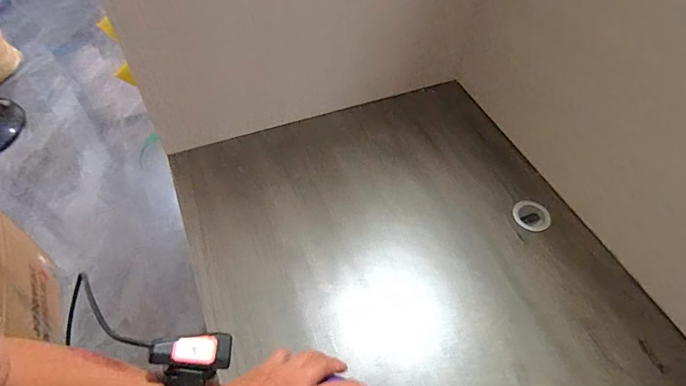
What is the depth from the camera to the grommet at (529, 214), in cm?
69.1
